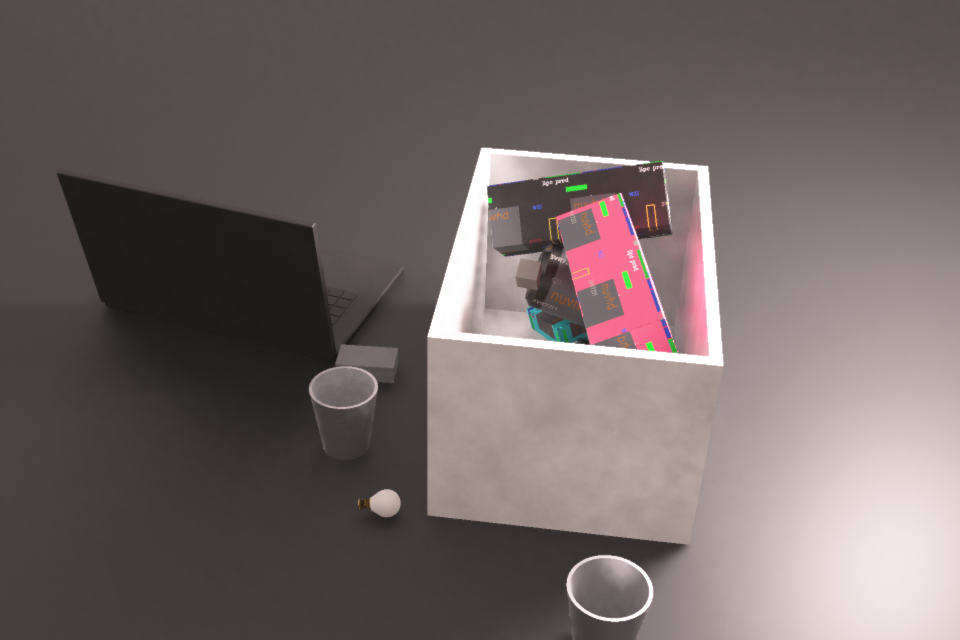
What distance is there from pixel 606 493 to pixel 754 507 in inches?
6.88

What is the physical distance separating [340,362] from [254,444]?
0.146 m

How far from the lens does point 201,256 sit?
50.81 inches

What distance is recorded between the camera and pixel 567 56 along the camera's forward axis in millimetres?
2135

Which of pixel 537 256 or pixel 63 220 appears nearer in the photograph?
pixel 537 256

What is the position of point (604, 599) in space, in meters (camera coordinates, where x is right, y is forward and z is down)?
(0.111, 1.014, 0.249)

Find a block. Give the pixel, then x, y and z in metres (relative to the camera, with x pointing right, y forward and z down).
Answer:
(528, 274), at (0.051, 1.189, -0.048)

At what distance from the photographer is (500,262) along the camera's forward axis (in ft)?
4.572

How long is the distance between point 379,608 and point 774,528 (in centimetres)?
40.1

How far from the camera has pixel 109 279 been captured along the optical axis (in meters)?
1.379

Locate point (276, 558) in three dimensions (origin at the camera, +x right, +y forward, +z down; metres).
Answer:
(-0.194, 1.085, 0.227)

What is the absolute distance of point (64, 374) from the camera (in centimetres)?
130.7

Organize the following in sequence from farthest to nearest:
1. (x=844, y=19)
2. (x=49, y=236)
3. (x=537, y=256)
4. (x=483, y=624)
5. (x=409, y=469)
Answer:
1. (x=844, y=19)
2. (x=49, y=236)
3. (x=537, y=256)
4. (x=409, y=469)
5. (x=483, y=624)

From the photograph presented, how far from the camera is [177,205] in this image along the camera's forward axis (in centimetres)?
124.7

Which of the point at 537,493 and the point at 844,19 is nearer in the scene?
the point at 537,493

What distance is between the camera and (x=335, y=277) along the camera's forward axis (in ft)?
4.817

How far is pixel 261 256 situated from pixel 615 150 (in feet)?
2.466

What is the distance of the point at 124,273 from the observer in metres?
1.361
